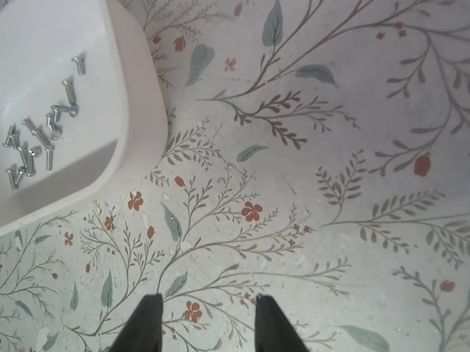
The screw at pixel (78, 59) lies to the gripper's left.
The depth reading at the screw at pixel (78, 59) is ten inches.
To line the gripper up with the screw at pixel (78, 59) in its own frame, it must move two inches up.
